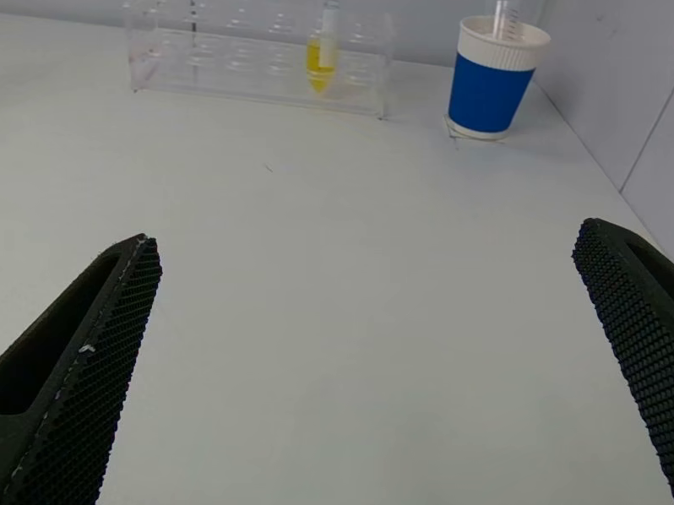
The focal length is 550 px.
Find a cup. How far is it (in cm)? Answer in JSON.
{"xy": [494, 61], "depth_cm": 45.6}
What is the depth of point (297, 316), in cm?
30.4
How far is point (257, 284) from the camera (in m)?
0.320
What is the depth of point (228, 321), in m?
0.294
